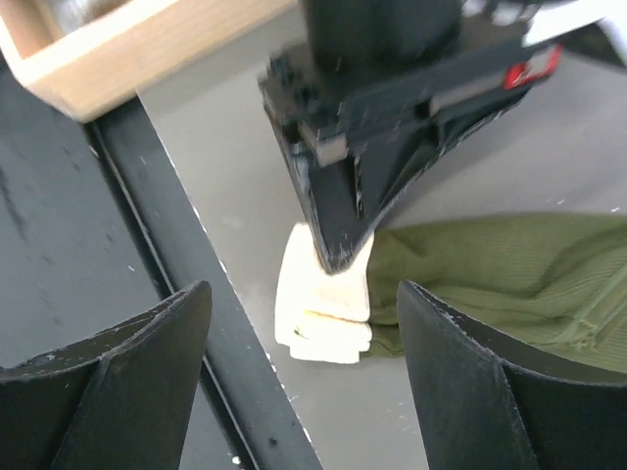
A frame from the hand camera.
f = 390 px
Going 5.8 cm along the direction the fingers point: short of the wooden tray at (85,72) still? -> Yes.
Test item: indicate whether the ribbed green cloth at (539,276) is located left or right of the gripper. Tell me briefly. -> Confirmed: right.
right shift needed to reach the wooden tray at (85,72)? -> No.
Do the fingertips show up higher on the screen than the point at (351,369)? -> Yes.
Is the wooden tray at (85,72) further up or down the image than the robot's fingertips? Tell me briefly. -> In the image, the wooden tray at (85,72) appears further up.
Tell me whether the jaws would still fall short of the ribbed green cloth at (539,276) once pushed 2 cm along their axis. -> Yes.
